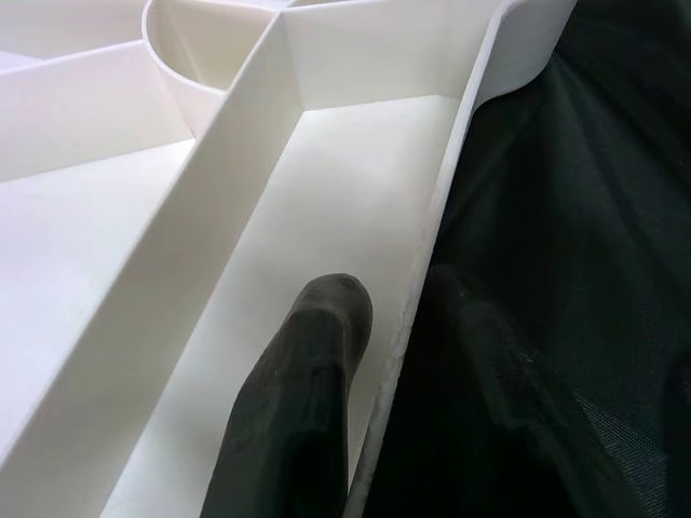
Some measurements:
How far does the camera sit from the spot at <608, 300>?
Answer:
10.6 cm.
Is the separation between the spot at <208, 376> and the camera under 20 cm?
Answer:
Yes.
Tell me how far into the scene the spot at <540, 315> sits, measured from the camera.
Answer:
10.5 cm.
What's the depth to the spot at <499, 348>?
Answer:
6.4 cm.
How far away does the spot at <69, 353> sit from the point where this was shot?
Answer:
8.8 cm.
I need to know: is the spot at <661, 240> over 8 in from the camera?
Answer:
No.
